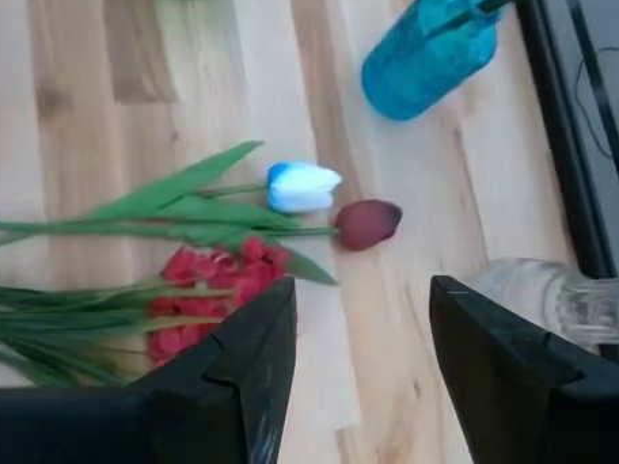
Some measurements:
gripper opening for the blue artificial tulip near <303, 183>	0.04 meters.
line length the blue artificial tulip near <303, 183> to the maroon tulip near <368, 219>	0.05 meters.
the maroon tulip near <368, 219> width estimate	0.03 meters.
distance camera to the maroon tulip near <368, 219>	0.30 meters.
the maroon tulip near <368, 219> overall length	0.05 meters.
